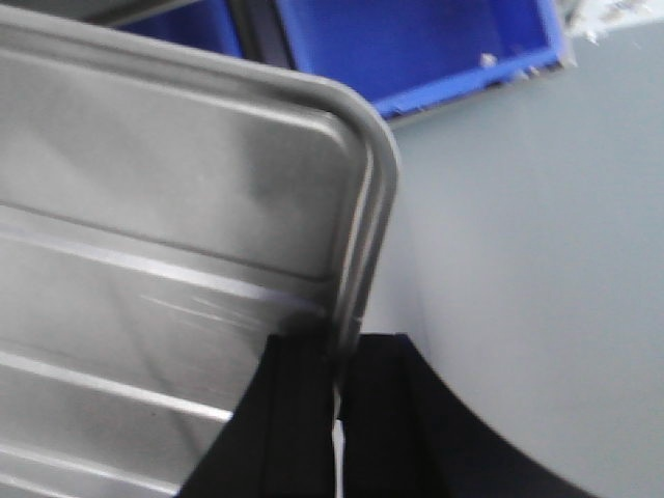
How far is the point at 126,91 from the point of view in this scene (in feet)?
0.342

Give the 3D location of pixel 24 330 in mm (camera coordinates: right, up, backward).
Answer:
(-79, -25, -132)

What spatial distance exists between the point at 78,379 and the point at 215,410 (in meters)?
0.038

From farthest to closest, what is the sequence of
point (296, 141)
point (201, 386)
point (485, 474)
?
point (201, 386) > point (296, 141) > point (485, 474)

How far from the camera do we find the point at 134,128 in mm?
108

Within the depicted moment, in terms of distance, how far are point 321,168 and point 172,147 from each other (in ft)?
0.105

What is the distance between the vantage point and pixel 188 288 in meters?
0.120

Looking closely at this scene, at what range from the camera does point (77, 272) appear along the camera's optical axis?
0.403 feet

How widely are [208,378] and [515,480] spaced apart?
0.289ft

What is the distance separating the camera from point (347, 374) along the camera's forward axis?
0.099 meters

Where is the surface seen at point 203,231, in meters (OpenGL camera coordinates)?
(-0.028, 0.000, -0.115)

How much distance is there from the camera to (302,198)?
11.0 centimetres

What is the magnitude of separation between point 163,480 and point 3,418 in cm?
5.1

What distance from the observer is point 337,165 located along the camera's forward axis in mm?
105

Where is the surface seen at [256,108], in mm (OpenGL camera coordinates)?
(-15, 24, -101)

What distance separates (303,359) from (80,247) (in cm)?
6.1

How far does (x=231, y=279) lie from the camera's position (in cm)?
11.8

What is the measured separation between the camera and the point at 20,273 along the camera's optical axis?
125 mm

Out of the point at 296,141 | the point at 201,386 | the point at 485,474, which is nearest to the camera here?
the point at 485,474

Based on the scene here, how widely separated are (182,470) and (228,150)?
0.109m

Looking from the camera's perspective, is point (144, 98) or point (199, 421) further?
point (199, 421)

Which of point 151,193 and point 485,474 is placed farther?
point 151,193
